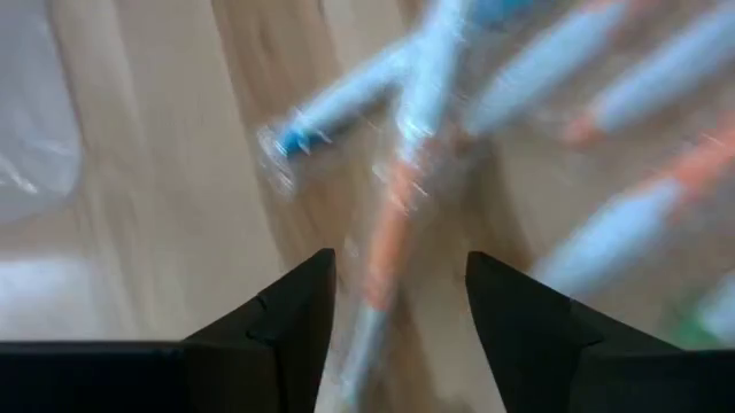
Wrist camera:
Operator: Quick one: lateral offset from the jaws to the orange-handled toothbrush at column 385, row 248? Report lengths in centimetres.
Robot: 0.5cm left
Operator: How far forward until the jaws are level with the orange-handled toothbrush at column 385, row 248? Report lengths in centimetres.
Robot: 2.4cm
